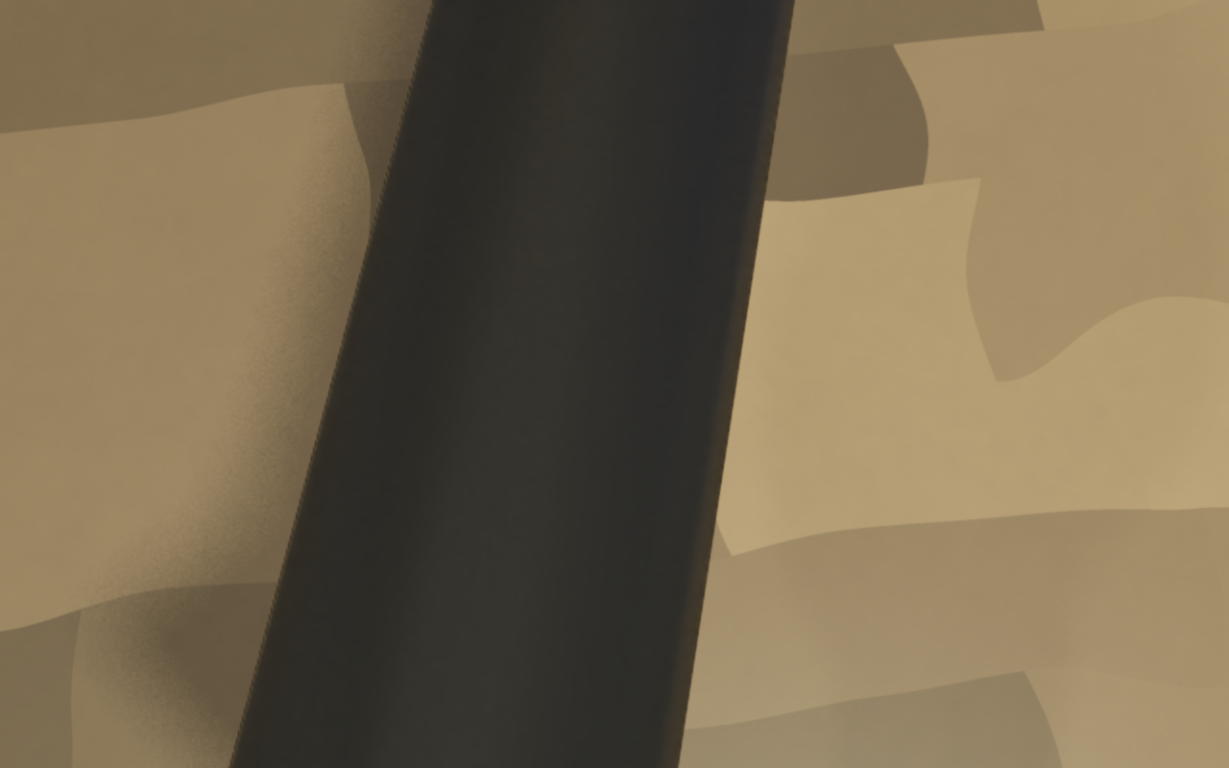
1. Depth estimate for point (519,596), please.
Estimated at 18.7 cm.
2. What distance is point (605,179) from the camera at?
The depth is 21.1 cm.
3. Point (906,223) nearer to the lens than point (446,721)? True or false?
False
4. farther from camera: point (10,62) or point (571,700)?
Point (10,62).
